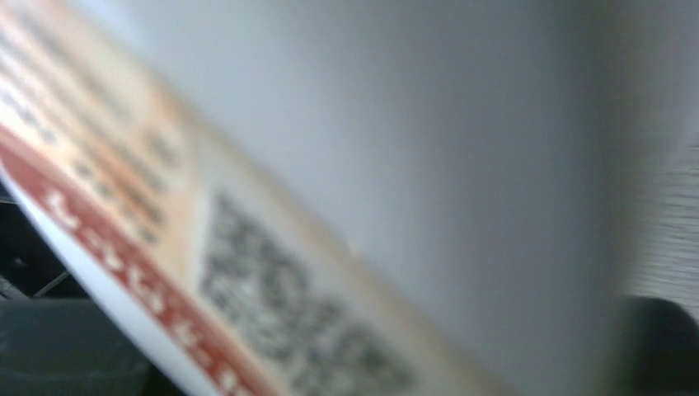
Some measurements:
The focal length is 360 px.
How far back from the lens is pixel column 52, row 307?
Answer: ~3.4 centimeters
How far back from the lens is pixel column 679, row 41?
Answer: ~8.0 centimeters
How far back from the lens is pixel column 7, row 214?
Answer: ~15.2 centimeters
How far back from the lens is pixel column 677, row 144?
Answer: ~8.9 centimeters
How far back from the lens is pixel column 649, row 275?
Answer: ~10.7 centimeters
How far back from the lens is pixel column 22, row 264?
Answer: ~14.8 centimeters
